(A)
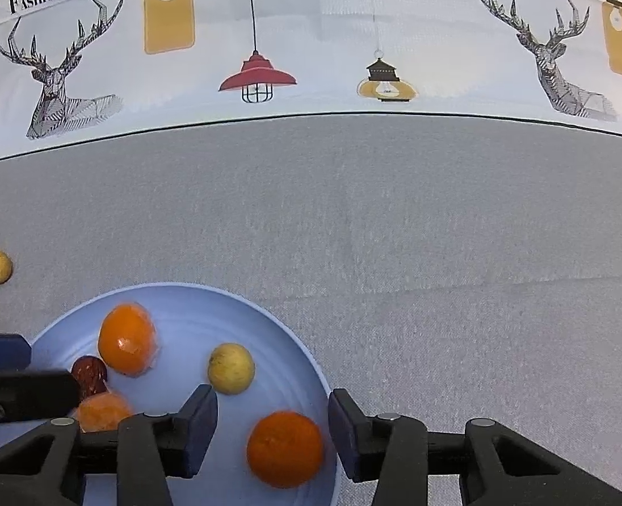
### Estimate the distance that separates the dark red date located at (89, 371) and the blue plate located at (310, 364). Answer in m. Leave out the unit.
0.127

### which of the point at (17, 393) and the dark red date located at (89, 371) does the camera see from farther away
dark red date located at (89, 371)

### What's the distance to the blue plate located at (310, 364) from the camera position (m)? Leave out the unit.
0.208

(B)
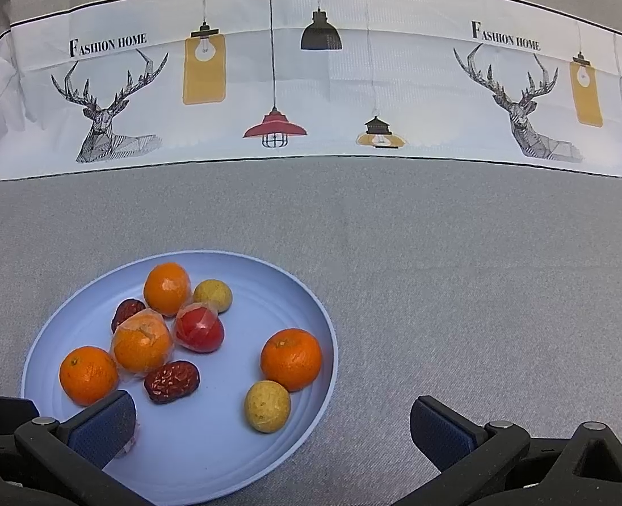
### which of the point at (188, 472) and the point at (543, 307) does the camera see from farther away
point at (543, 307)

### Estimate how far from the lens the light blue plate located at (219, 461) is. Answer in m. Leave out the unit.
0.203

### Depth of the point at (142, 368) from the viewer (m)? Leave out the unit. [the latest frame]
0.232

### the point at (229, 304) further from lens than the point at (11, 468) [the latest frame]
Yes

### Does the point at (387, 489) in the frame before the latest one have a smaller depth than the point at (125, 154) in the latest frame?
Yes

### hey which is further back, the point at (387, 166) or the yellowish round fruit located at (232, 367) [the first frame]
point at (387, 166)

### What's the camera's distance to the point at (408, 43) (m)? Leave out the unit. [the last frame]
0.562

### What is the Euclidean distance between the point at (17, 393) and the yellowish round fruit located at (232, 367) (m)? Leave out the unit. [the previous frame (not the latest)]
0.113

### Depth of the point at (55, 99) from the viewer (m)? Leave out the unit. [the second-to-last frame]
0.428

